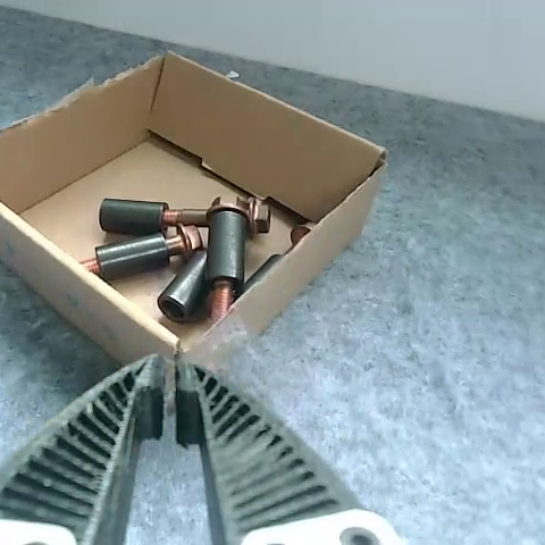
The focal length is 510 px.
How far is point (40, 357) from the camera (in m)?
0.231
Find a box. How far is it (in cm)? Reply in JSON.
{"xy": [179, 135], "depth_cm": 31.9}
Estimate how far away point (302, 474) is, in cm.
8.8
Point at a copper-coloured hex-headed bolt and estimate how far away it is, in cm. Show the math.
Location: (142, 254)
Edge pixels: (138, 238), (146, 270)
Size in pixels = √((146 - 138)² + (270 - 238)²) = 33 px
Actual size ≈ 1.6 cm
Depth = focal length · actual size / size in pixels = 510 · 1.6 / 33 = 24.7 cm
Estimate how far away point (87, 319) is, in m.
0.223
